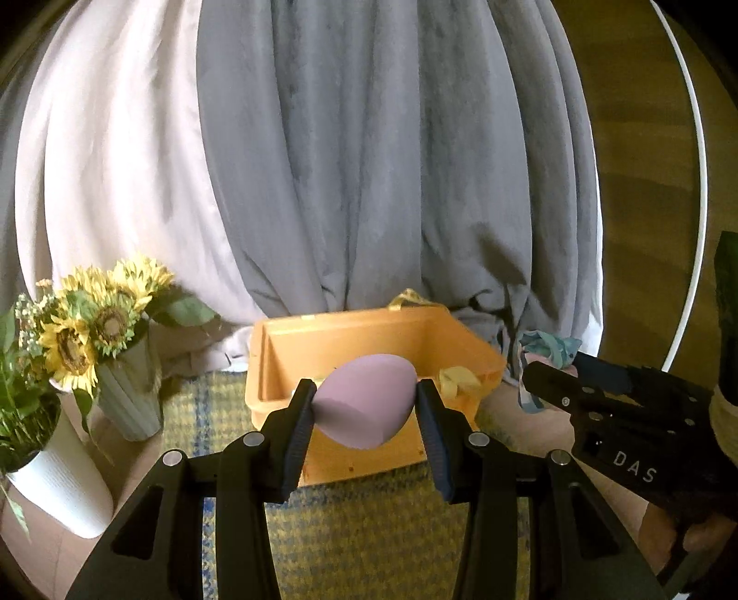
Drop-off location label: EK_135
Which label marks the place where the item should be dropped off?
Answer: The item should be dropped off at the place labelled EK_135.
I'd like the distance from the camera to point (x=306, y=260). Use a full sentence.
Answer: In camera coordinates, point (x=306, y=260) has a depth of 43.5 centimeters.
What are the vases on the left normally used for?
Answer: They are normally used for holding and displaying flowers.
The ribbed vase @ (x=129, y=397) — depth? Use a full sentence.
Answer: The range from the camera to the ribbed vase @ (x=129, y=397) is 27.9 centimeters.
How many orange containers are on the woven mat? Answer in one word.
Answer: One
In this image, which is closer: the orange plastic box @ (x=369, y=326) or the pink egg-shaped sponge @ (x=365, y=399)? Use a full sentence.
Answer: From the camera's viewpoint, the closer of the orange plastic box @ (x=369, y=326) and the pink egg-shaped sponge @ (x=365, y=399) is the pink egg-shaped sponge.
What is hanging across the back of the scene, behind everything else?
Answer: Grey and white curtains
